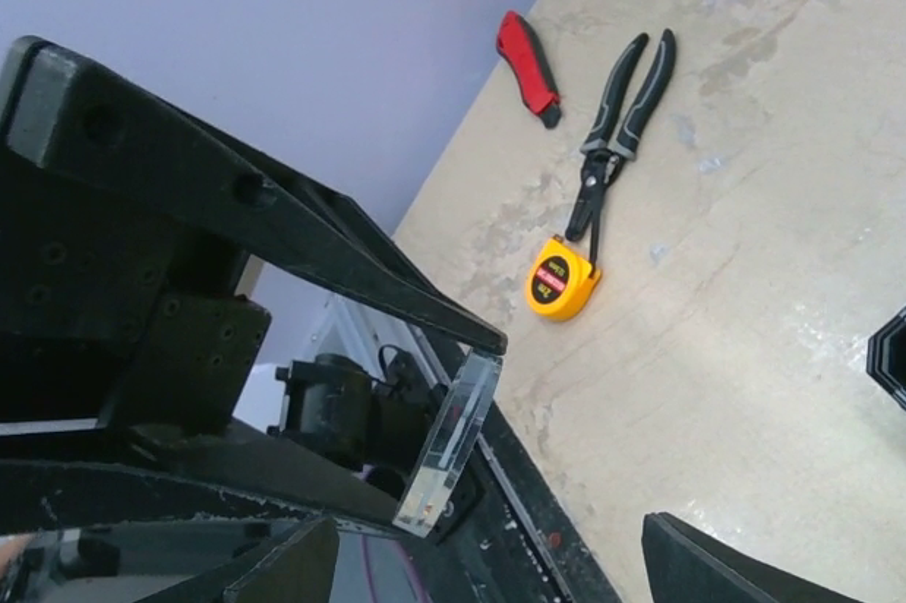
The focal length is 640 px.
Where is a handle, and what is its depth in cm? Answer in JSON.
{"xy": [624, 147], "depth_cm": 49.4}
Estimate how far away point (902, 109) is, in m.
0.354
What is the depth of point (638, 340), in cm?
45.0
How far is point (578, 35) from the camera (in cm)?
58.3
